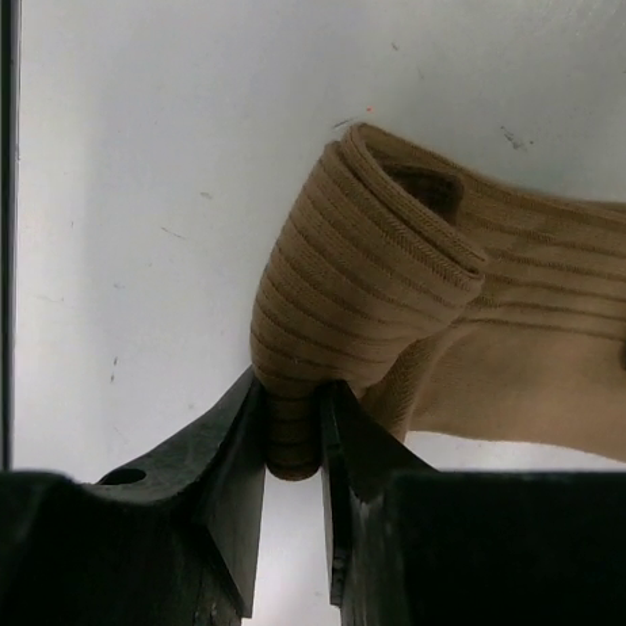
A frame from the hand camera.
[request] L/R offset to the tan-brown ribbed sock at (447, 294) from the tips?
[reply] right by 3.4 cm
